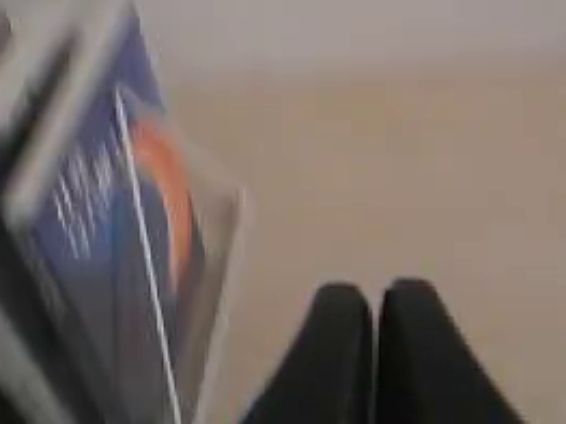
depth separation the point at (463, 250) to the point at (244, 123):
14.4 cm
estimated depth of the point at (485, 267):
60.5 cm
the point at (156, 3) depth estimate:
71.0 cm
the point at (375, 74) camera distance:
72.5 cm
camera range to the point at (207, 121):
77.4 cm
